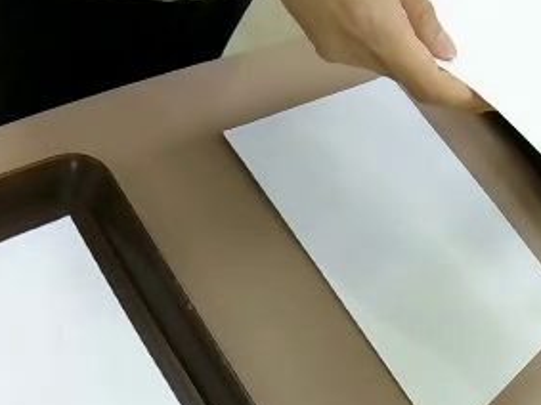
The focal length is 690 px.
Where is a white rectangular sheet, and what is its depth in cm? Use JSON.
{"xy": [431, 270], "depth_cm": 57.6}
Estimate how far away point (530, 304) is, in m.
0.608
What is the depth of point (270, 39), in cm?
196.5
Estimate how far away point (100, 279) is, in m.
0.452
